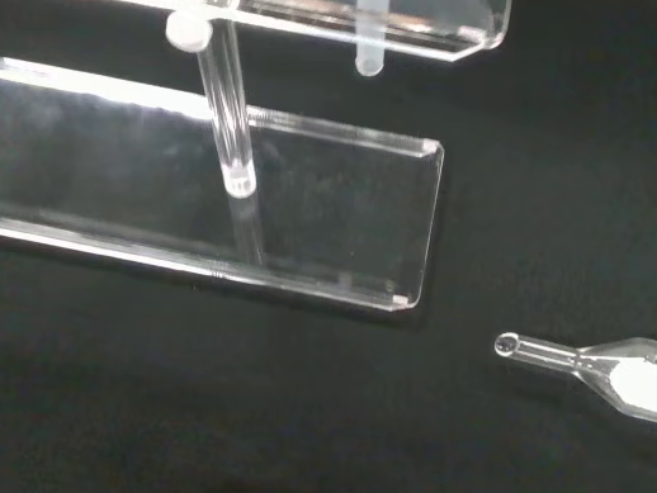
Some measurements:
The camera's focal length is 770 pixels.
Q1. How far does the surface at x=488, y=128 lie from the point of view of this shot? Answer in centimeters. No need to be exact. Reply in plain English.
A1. Relative to the camera, the surface at x=488, y=128 sits at a depth of 41 centimeters.

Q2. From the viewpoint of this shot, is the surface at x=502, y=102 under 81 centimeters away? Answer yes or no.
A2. Yes

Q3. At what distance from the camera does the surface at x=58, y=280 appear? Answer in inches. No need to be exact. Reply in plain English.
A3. Relative to the camera, the surface at x=58, y=280 sits at a depth of 15 inches.

